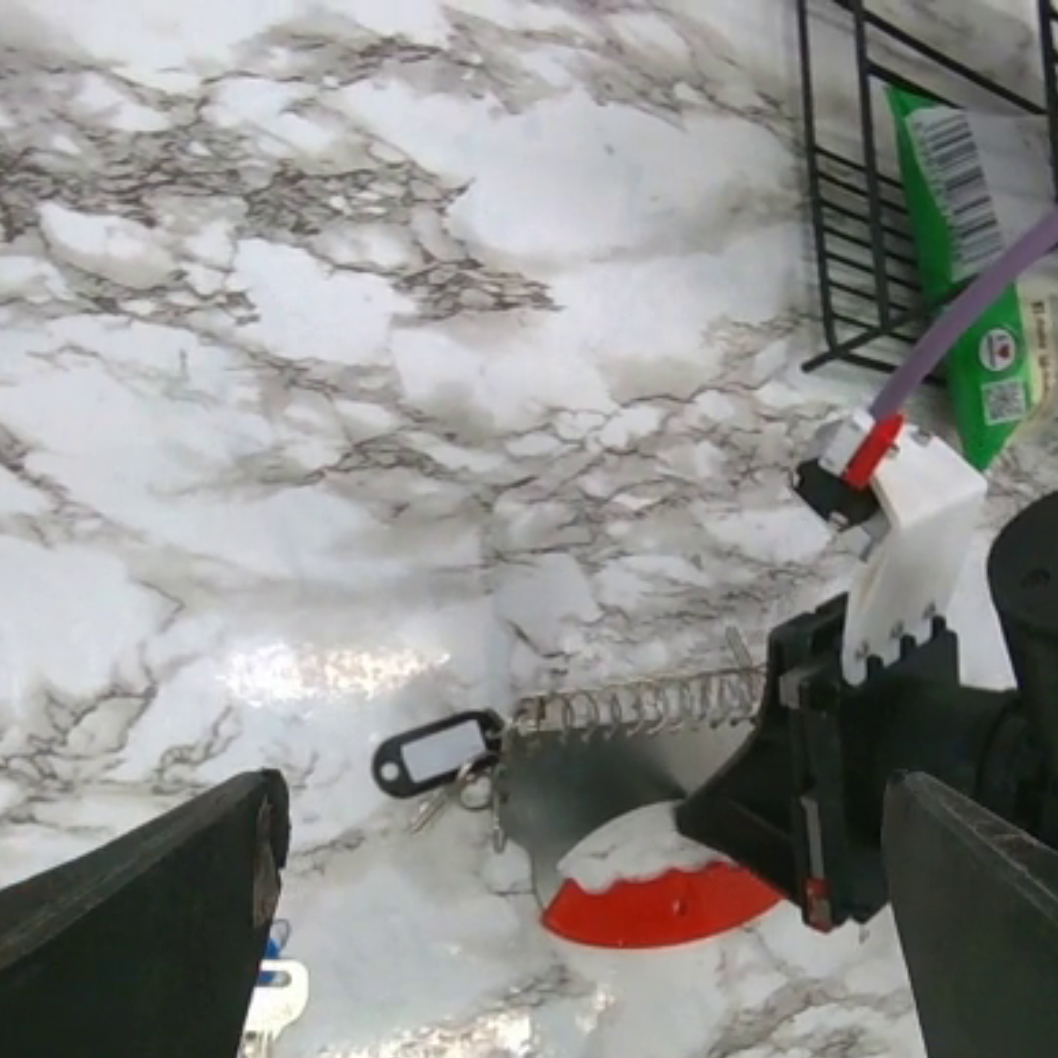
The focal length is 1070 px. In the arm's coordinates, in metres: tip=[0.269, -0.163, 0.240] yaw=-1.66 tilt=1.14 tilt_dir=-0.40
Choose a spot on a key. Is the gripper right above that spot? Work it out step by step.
Key: pixel (276, 1002)
Spot straight below the gripper: (211, 832)
Error right in the image ≈ 0.023 m
Error up in the image ≈ -0.053 m
Image right, in the arm's axes = (cos(yaw), sin(yaw)) = (cos(-1.66), sin(-1.66)) = (-0.089, -0.996)
Image up, in the arm's axes = (-sin(yaw), cos(yaw)) = (0.996, -0.089)
Move = error right * image right + error up * image up = 0.023 * (-0.089, -0.996) + (-0.053) * (0.996, -0.089) = (-0.055, -0.018) m
Target = tip + move = (0.269, -0.163) + (-0.055, -0.018) = (0.214, -0.181) m
Distance to move = sqrt((-0.055)^2 + (-0.018)^2) = 0.058 m
Lined up (within 0.02 m)? 0.058 >= 0.02, so no
